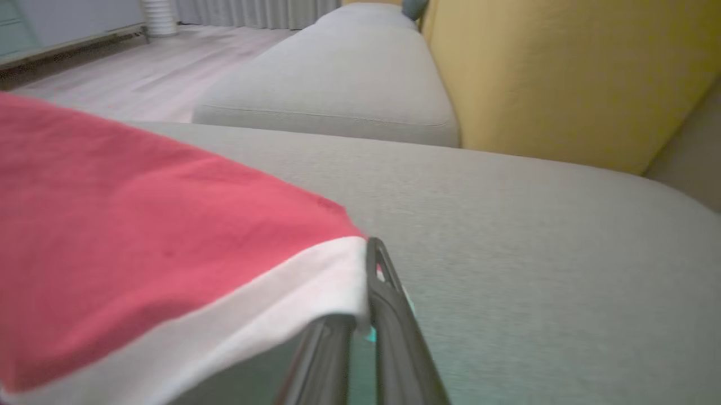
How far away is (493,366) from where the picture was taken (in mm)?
155

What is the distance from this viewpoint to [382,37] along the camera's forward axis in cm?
98.4

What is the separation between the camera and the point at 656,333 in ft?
0.573

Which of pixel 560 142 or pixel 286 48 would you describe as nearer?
pixel 560 142

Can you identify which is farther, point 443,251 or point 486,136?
point 486,136

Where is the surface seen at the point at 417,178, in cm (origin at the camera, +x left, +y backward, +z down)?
(-5.9, -29.0, -4.9)

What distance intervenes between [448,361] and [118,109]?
5.972ft

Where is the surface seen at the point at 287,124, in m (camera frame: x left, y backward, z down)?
(0.141, -0.531, -0.194)

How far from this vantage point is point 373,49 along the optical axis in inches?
32.31

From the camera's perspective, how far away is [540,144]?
1.494ft

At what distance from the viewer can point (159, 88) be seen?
155.8 centimetres

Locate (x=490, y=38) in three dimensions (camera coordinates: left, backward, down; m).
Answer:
(-0.232, -0.486, -0.335)

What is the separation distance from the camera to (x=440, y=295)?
0.185 m

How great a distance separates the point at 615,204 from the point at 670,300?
0.128 meters

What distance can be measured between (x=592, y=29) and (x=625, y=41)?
50 mm

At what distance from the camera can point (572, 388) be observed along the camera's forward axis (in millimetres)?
149

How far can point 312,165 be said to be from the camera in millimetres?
297

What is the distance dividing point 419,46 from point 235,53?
74.99 inches

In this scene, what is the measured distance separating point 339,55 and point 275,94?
276 mm

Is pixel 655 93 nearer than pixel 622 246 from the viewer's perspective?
No

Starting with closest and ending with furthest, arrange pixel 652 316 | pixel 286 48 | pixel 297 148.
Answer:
pixel 652 316
pixel 297 148
pixel 286 48

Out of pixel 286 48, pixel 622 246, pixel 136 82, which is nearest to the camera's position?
pixel 622 246

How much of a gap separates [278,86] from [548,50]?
47.1 centimetres
